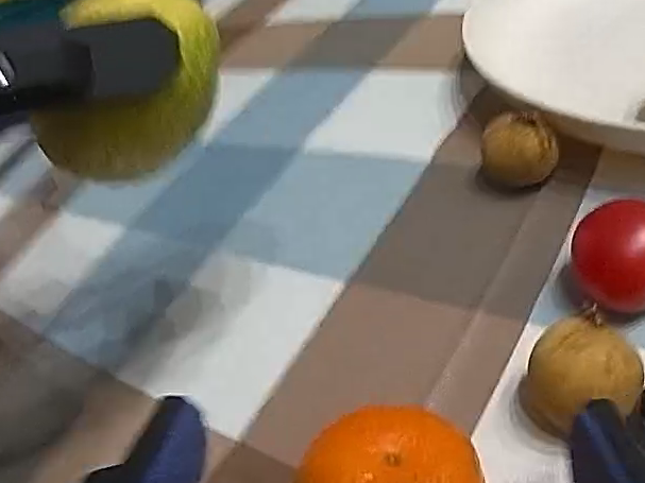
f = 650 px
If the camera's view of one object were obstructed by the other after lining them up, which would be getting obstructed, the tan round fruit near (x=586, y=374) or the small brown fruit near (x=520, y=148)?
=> the small brown fruit
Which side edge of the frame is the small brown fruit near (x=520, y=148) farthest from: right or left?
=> left
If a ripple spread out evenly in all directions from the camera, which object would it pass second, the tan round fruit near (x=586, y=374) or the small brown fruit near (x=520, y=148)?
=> the small brown fruit
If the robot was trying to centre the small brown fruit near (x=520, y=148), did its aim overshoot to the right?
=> no
